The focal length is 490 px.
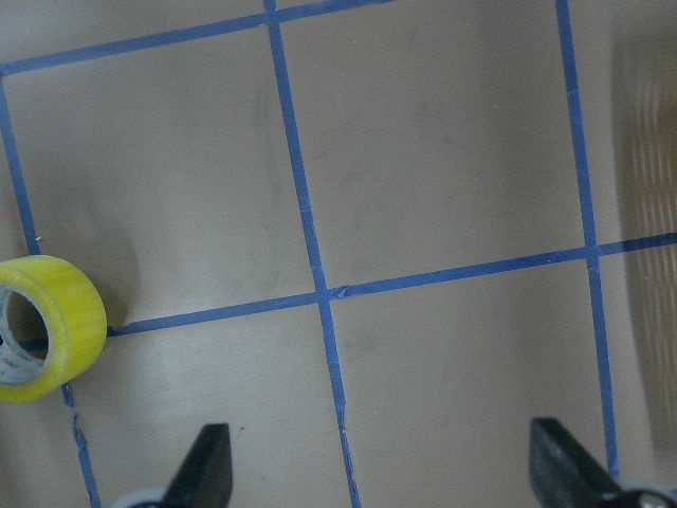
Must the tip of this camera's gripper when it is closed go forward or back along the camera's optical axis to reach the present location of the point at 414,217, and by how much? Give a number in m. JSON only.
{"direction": "forward", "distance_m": 0.265}

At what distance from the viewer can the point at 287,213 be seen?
0.425m

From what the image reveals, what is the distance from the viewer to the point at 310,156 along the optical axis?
41.9 cm

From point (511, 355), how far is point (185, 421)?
303mm

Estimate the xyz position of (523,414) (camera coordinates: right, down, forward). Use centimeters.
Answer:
(16.3, 14.9, 44.6)

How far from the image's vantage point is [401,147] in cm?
41.7

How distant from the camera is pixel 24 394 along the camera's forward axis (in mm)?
387

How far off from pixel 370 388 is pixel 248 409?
0.374 ft

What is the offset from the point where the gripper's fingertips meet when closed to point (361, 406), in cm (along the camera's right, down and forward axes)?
(0.4, 8.3, 28.7)

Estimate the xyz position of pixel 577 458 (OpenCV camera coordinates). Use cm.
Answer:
(5.7, 5.1, 12.0)

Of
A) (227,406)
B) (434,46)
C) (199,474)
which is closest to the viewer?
(199,474)

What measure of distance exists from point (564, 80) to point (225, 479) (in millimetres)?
405

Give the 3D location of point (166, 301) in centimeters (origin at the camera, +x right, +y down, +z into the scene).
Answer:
(-15.9, 4.5, 43.7)

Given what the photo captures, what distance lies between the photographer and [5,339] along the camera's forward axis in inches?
17.11

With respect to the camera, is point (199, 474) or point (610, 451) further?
point (610, 451)

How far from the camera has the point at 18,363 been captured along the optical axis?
0.422m

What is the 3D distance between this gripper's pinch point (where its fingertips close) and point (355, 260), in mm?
275

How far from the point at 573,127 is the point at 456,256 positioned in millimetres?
147

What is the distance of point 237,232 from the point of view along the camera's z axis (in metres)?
0.428

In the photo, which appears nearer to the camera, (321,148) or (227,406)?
(321,148)

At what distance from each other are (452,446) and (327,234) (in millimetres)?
227

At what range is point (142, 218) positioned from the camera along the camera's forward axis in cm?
42.8

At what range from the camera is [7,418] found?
0.453 meters

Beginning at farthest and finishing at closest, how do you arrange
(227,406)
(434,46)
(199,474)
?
(227,406) → (434,46) → (199,474)

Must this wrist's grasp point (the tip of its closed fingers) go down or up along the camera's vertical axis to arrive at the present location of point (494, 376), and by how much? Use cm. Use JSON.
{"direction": "down", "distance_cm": 5.3}

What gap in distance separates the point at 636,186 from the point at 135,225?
435mm
